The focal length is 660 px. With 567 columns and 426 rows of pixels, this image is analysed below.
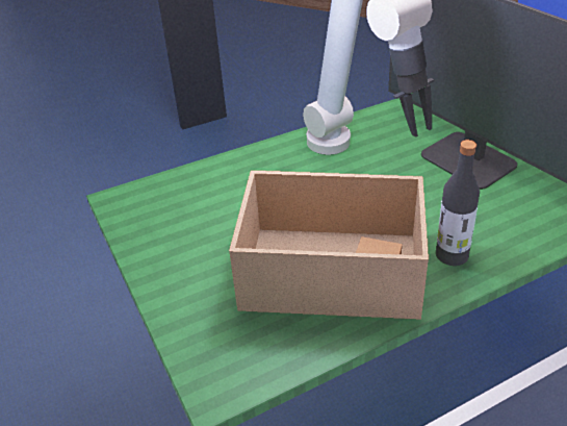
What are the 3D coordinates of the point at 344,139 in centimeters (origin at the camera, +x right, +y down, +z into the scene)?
(16.8, -20.2, 180.5)

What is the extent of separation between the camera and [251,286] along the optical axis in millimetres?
1348

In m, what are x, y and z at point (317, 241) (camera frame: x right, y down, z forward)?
(0.080, 0.065, 1.544)

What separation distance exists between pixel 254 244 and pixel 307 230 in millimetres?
136

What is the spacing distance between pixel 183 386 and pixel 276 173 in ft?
1.612

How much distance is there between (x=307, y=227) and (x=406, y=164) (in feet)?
1.234

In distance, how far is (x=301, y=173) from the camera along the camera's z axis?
146.9 cm

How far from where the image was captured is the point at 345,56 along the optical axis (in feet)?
5.290

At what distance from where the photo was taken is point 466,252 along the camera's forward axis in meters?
1.446

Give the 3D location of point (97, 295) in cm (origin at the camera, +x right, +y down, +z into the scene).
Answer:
(-68.8, 30.4, 253.8)

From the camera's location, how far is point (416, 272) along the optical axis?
1268 mm

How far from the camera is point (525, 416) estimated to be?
88.8 centimetres

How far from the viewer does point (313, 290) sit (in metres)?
1.333

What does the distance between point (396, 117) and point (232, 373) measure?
98.5cm

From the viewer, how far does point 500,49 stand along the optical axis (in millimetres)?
1509

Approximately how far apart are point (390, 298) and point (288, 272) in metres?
0.211

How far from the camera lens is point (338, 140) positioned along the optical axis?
70.98 inches
